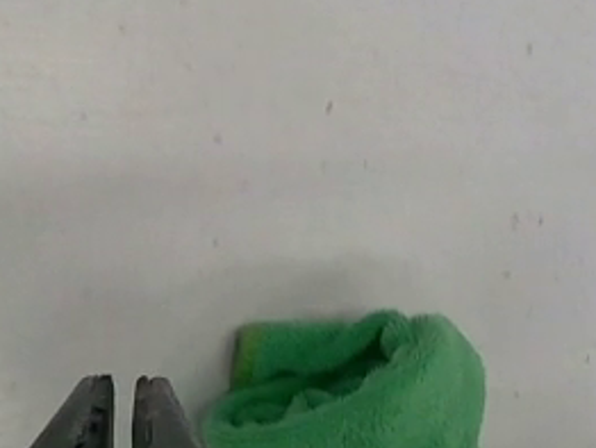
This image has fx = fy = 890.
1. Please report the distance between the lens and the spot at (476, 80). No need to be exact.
around 33 cm
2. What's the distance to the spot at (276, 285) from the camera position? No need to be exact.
around 28 cm
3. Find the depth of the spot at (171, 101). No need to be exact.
around 25 cm
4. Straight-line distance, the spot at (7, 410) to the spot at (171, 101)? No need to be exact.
around 10 cm
